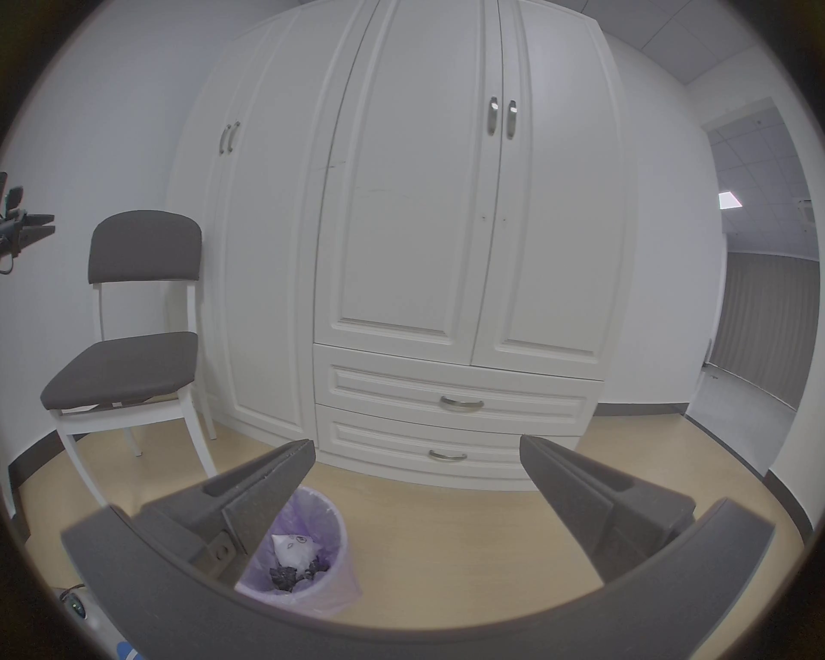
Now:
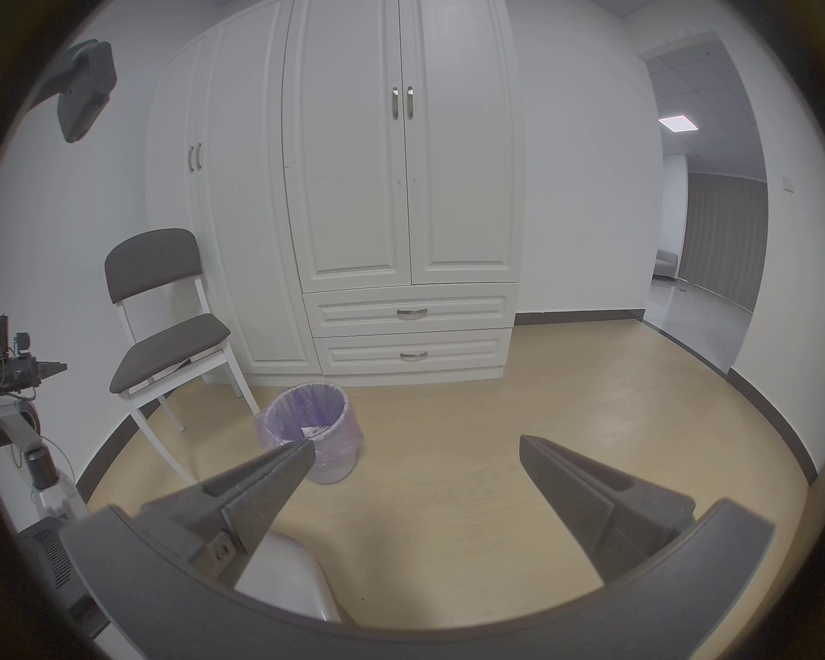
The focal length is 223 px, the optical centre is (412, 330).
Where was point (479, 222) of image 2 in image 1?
[577, 295]
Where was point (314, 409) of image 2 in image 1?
[294, 516]
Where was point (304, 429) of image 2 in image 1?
[277, 539]
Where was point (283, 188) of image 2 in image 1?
[320, 194]
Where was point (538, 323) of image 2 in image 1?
hidden
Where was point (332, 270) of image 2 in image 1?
[362, 321]
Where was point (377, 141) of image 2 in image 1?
[461, 157]
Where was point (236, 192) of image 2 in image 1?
[261, 187]
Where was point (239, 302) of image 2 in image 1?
[234, 329]
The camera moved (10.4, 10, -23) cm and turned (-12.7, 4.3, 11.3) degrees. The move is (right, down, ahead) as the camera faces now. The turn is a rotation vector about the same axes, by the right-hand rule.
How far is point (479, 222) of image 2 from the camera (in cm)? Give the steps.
Match in image 1: (577, 295)
Lens distortion: too large to triangulate
Estimated depth ≈ 67.4 cm
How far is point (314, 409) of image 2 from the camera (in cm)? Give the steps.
Match in image 1: (294, 516)
Lens distortion: too large to triangulate
Estimated depth ≈ 63.6 cm
